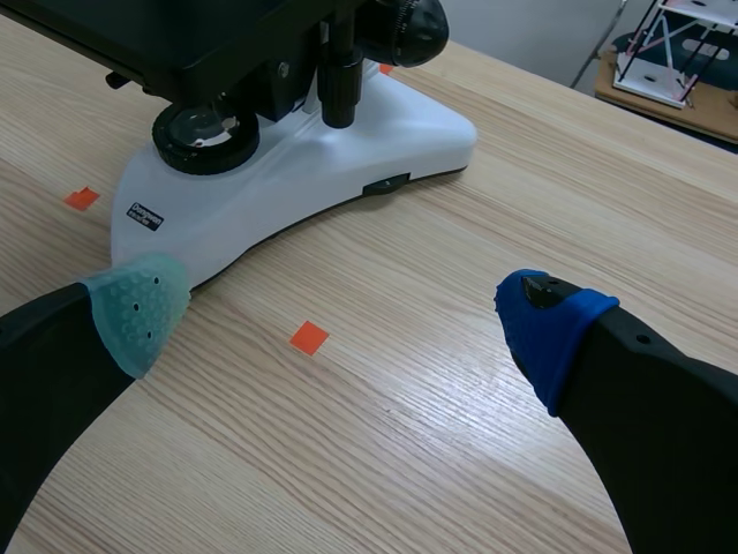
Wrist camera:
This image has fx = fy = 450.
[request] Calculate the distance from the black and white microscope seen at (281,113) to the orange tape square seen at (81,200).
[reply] 179 mm
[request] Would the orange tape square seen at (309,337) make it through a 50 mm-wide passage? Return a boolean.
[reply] true
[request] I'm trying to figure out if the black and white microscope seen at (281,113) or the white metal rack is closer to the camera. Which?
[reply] the black and white microscope
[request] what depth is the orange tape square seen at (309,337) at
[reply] 301 mm
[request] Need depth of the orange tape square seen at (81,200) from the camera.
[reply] 344 mm
